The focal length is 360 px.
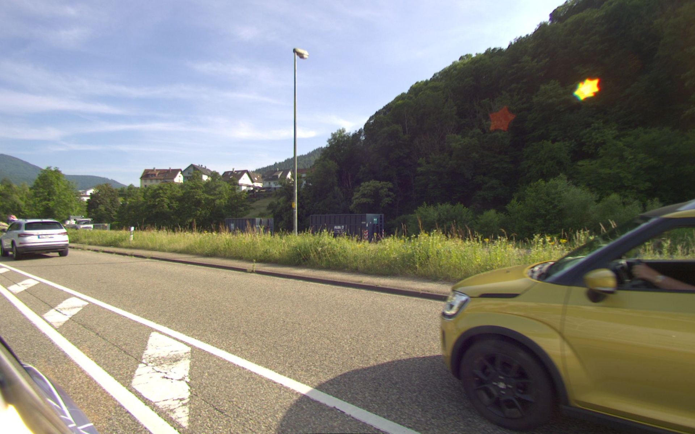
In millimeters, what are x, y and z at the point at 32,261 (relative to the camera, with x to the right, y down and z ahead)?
(-13040, 1865, 15222)

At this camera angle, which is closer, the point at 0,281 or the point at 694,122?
the point at 0,281

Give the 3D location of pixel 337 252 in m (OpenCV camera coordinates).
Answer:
(-0.14, 0.99, 10.09)

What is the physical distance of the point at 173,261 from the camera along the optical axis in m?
12.9

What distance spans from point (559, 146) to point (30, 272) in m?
75.7

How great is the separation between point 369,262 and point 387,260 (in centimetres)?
50

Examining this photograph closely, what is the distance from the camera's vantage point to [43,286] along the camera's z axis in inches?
340

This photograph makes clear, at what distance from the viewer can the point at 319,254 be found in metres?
10.5

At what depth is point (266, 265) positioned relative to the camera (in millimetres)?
10983

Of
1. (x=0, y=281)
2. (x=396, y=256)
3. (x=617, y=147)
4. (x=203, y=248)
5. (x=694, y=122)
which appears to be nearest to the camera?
(x=396, y=256)

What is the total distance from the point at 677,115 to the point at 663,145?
52.3 ft

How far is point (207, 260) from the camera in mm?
12387

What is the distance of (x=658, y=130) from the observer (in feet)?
186

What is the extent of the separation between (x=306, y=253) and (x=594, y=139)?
75283 mm

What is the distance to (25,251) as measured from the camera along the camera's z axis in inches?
538

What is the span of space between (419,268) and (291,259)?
424cm

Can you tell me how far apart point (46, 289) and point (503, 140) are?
82444 mm

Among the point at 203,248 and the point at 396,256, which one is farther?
the point at 203,248

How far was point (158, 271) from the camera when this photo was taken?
10.6 metres

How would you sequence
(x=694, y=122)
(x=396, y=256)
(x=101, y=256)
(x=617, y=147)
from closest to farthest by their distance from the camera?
1. (x=396, y=256)
2. (x=101, y=256)
3. (x=617, y=147)
4. (x=694, y=122)

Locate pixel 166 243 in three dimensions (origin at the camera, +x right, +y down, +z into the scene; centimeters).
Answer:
(-879, 134, 1805)

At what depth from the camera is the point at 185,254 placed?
49.4 feet

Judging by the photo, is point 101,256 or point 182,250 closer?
point 182,250
